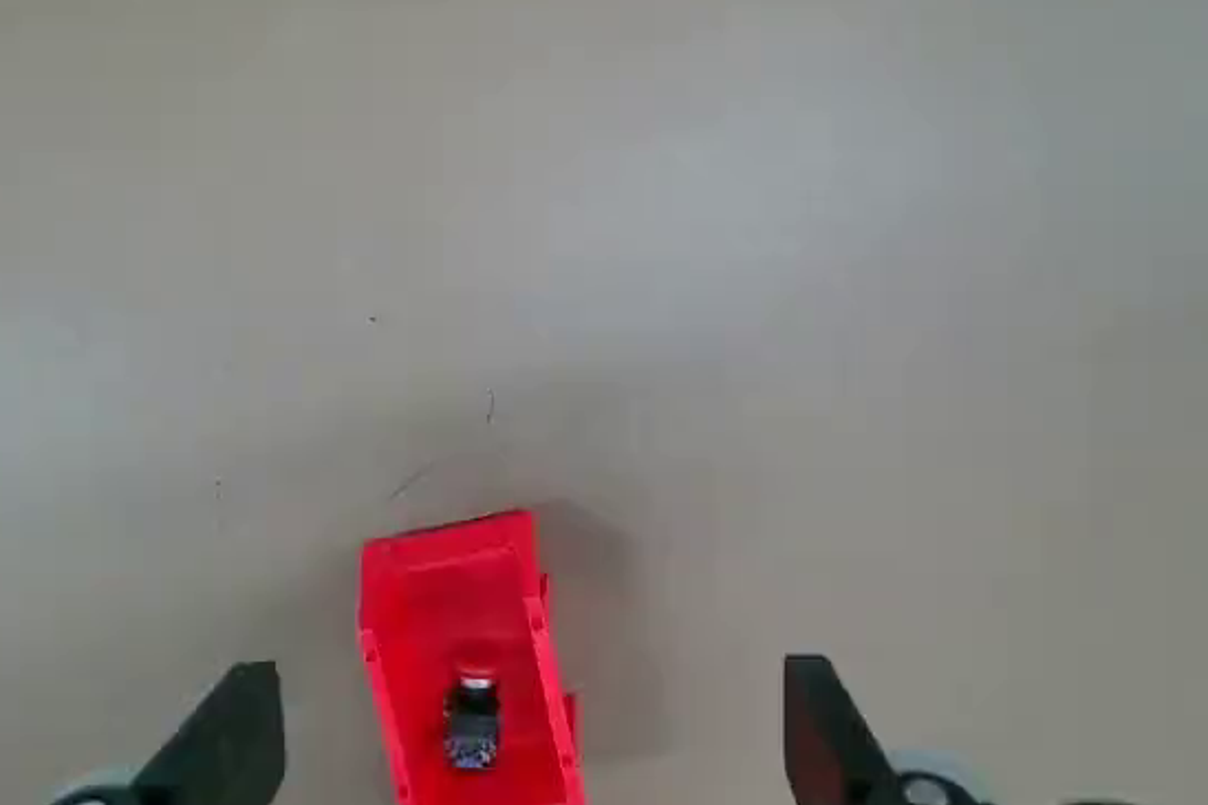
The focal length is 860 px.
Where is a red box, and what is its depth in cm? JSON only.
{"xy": [448, 594], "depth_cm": 57.6}
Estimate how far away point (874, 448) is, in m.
0.569
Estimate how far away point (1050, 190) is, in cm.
55.1
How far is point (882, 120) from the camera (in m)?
0.548
